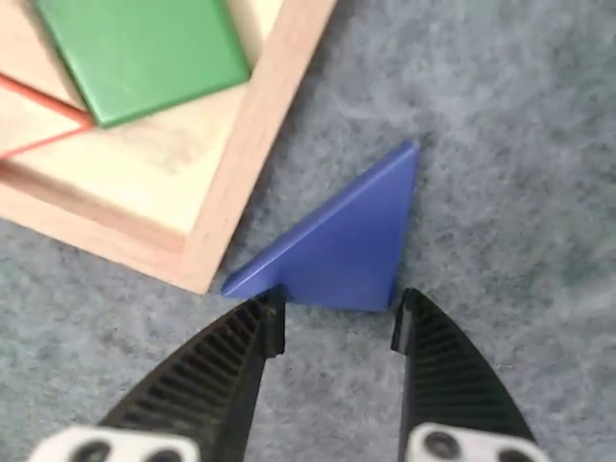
i need the depth for point (325, 412) -> approx. 143mm
which one closer to camera, point (436, 310) or point (416, 423)? -> point (416, 423)
Which is further into the scene, point (269, 214) or point (428, 439)? -> point (269, 214)
